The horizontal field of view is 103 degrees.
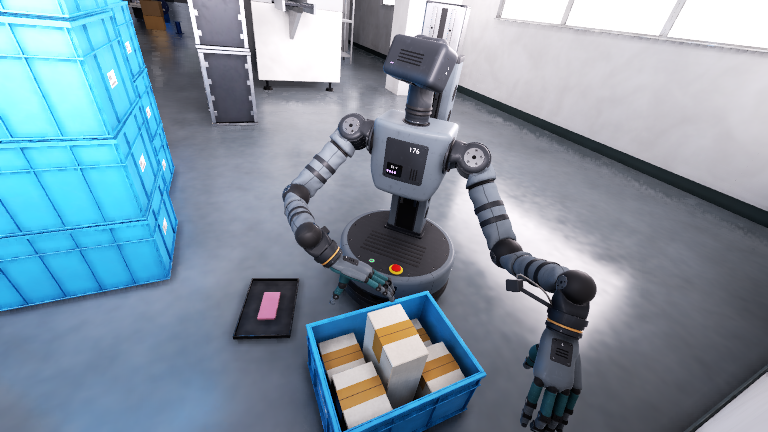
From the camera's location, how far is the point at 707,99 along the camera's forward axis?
2.32m

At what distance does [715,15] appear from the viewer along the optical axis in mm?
2268

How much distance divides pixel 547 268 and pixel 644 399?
2.664 feet

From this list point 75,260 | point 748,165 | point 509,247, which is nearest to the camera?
point 509,247

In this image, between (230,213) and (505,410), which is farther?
(230,213)

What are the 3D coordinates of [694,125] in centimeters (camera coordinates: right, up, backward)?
(243.1, 70.9, -241.0)

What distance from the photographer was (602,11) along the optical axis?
9.615ft

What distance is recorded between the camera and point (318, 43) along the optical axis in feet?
11.51

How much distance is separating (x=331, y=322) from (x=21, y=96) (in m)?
0.94

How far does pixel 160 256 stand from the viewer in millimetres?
1114

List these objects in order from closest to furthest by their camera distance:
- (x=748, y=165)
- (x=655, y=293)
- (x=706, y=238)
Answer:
(x=655, y=293) < (x=706, y=238) < (x=748, y=165)

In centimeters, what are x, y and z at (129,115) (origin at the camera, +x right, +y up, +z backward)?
(-84.1, 33.2, -101.7)

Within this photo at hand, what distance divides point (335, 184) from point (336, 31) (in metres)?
2.49

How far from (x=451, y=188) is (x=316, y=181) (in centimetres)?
133.1

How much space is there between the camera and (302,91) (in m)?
3.75

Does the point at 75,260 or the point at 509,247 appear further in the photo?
the point at 75,260

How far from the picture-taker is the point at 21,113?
0.76m

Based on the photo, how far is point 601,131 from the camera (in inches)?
119.28

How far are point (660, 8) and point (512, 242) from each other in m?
3.17

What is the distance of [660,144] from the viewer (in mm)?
2621

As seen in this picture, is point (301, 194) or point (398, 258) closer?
point (301, 194)

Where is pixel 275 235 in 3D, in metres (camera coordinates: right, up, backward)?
(-0.516, -0.093, -1.463)

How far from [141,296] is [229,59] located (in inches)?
76.00
